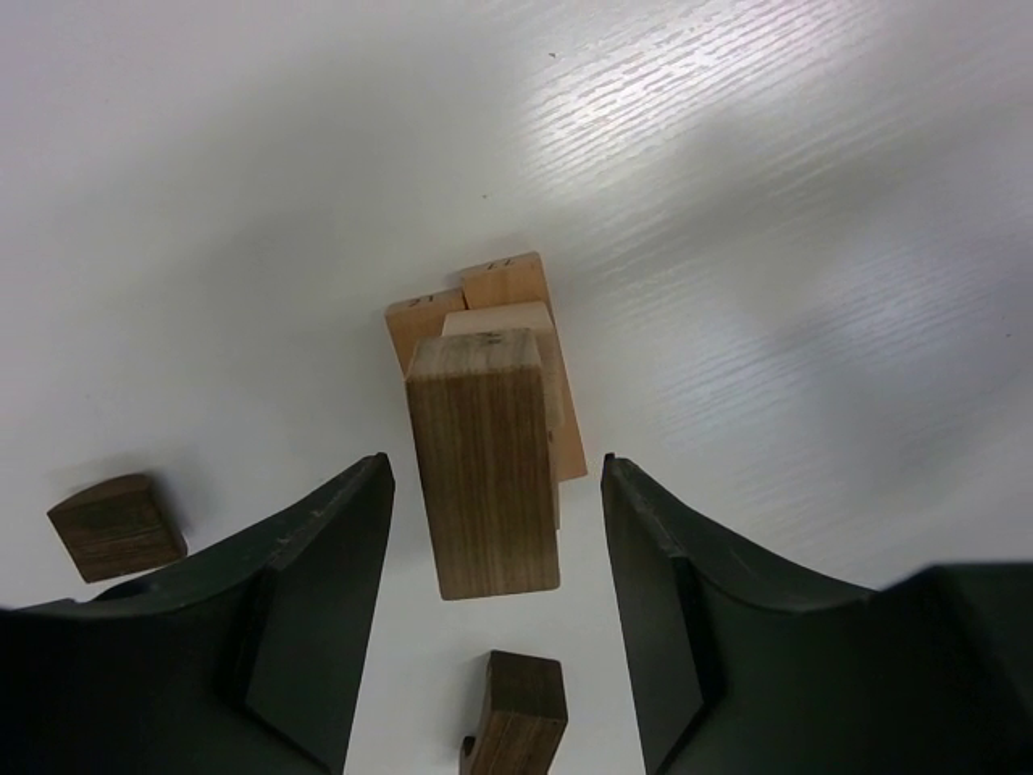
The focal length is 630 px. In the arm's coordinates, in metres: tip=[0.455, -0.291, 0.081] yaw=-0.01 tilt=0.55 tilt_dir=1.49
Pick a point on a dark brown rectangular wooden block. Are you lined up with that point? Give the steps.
Dark brown rectangular wooden block: at (475, 394)
Going straight down, the gripper lands at: (494, 466)
Error right in the image: about -0.003 m
Error up in the image: about 0.021 m
Image right, in the arm's axes = (cos(yaw), sin(yaw)) = (cos(-0.01), sin(-0.01)) = (1.000, -0.010)
Image up, in the arm's axes = (-sin(yaw), cos(yaw)) = (0.010, 1.000)
Move = error right * image right + error up * image up = -0.003 * (1.000, -0.010) + 0.021 * (0.010, 1.000) = (-0.003, 0.021) m
Goal = tip + move = (0.455, -0.291) + (-0.003, 0.021) = (0.452, -0.270) m
Length of the move = sqrt((-0.003)^2 + 0.021^2) = 0.021 m
Lined up (within 0.02 m)? 0.021 >= 0.02, so no
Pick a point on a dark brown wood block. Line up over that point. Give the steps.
Dark brown wood block: at (113, 525)
Going straight down, the gripper lands at: (494, 466)
Error right in the image: about -0.127 m
Error up in the image: about -0.043 m
Image right, in the arm's axes = (cos(yaw), sin(yaw)) = (cos(-0.01), sin(-0.01)) = (1.000, -0.010)
Image up, in the arm's axes = (-sin(yaw), cos(yaw)) = (0.010, 1.000)
Move = error right * image right + error up * image up = -0.127 * (1.000, -0.010) + (-0.043) * (0.010, 1.000) = (-0.127, -0.042) m
Goal = tip + move = (0.455, -0.291) + (-0.127, -0.042) = (0.328, -0.333) m
Length of the move = sqrt((-0.127)^2 + (-0.042)^2) = 0.134 m
Lined up before moving (within 0.02 m)? 0.134 >= 0.02, so no
